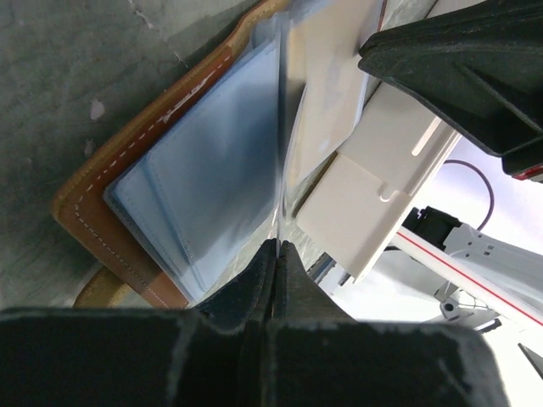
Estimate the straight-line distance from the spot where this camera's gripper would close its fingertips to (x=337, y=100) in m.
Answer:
0.071

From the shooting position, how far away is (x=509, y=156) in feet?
0.521

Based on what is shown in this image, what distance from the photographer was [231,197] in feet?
0.431

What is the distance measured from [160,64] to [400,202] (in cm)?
18.5

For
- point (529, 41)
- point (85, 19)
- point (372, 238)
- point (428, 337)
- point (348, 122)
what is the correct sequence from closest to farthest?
point (428, 337) < point (85, 19) < point (529, 41) < point (348, 122) < point (372, 238)

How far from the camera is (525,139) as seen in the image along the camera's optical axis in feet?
0.489

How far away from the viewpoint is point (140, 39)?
0.084 m

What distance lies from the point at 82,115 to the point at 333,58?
0.302 feet

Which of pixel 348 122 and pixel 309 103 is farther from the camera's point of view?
pixel 348 122

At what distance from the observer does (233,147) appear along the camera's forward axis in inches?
4.54

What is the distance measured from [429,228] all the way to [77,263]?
1.833ft

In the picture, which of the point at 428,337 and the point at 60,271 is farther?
the point at 60,271

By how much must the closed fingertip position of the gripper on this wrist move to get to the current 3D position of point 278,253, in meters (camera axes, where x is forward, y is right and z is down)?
(-0.023, -0.001, -0.001)

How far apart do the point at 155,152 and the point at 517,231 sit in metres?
0.917

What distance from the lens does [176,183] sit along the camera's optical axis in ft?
0.322

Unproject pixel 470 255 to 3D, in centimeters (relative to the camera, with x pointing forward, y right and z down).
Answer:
(50.8, 28.8, 7.5)

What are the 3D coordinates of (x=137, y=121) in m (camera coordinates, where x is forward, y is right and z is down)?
(0.082, -0.029, -0.018)

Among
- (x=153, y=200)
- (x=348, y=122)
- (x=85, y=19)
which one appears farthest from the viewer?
(x=348, y=122)

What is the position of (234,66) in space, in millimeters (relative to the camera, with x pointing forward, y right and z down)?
(99, -10, -37)

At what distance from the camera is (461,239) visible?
53.1 centimetres

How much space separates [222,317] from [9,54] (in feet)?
0.199

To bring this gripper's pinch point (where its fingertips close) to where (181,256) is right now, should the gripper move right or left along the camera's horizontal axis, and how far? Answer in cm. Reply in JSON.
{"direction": "left", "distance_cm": 3.3}

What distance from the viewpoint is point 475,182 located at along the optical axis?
2.616 ft

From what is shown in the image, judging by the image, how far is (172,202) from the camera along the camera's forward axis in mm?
101

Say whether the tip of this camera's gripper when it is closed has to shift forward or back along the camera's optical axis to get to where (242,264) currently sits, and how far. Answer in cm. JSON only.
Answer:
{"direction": "forward", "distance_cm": 8.1}

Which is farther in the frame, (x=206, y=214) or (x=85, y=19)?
(x=206, y=214)
